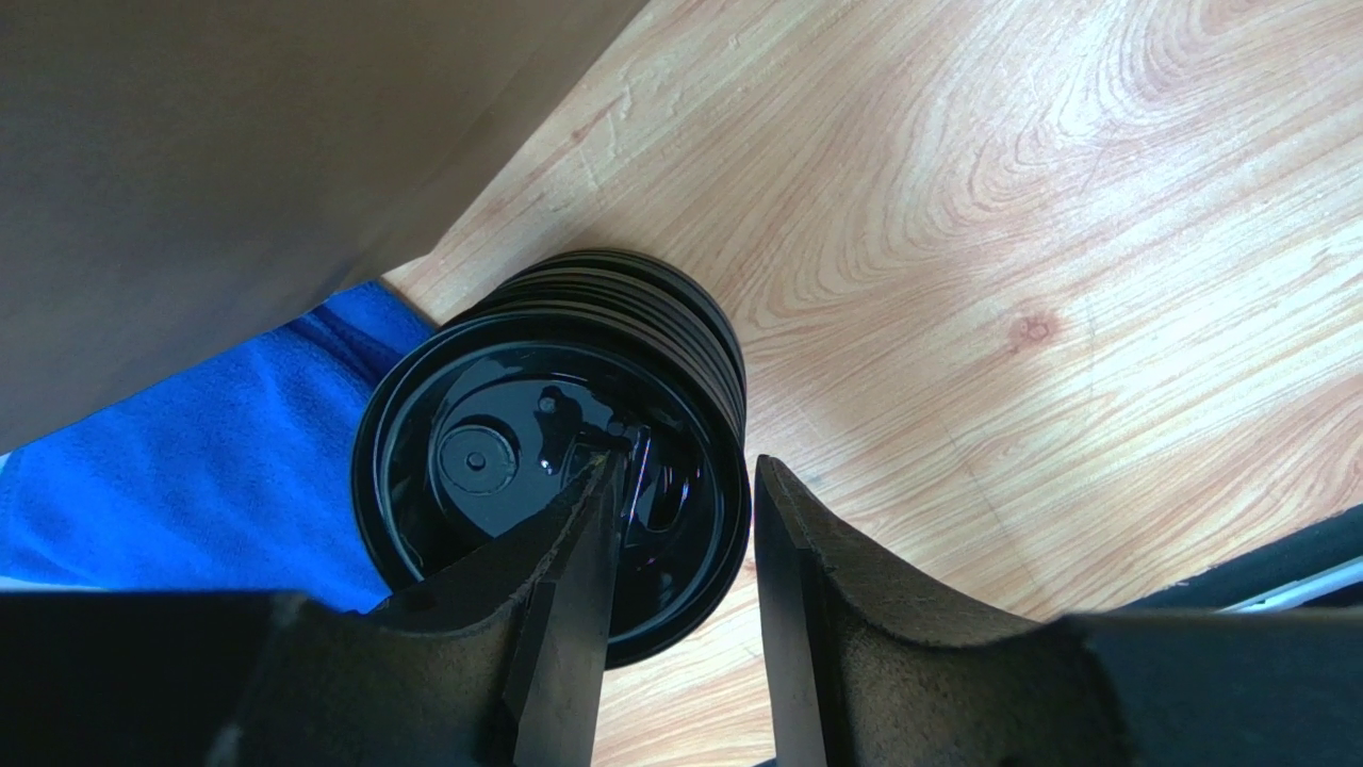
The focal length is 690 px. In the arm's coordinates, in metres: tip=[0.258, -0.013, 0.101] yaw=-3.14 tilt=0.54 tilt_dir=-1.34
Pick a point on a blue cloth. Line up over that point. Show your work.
Blue cloth: pixel (182, 493)
Where the gripper would land: (691, 467)
Offset right in the picture ≈ -0.187 m
Offset up in the picture ≈ -0.049 m
Picture right, in the arm's axes = (cos(yaw), sin(yaw)) = (cos(-3.14), sin(-3.14)) = (-1.000, -0.002)
Picture up, in the arm's axes = (-sin(yaw), cos(yaw)) = (0.002, -1.000)
Move = offset right × picture right + offset up × picture up = -0.187 × (-1.000, -0.002) + (-0.049) × (0.002, -1.000) = (0.187, 0.049) m
Goal = tip + move = (0.258, -0.013) + (0.187, 0.049) = (0.445, 0.036) m
Distance to move = √(0.187² + 0.049²) = 0.193 m
Already lined up (within 0.02 m)? 0.193 ≥ 0.02, so no
